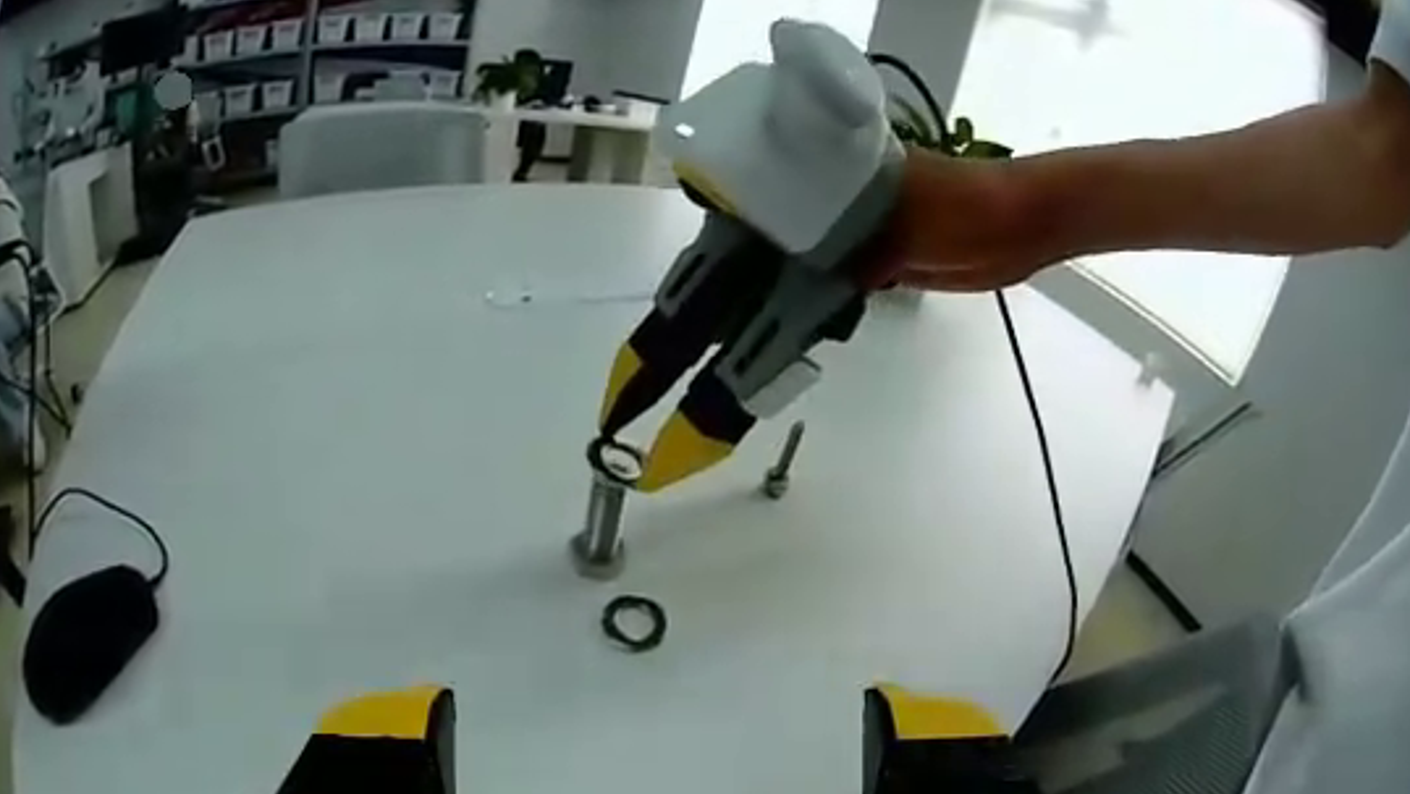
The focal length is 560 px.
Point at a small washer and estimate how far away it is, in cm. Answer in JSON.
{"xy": [625, 604], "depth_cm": 30.0}
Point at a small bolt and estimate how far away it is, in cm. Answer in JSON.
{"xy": [777, 480], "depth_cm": 39.7}
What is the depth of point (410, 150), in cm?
88.6
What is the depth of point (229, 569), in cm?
25.0
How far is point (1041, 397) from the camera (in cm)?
73.2
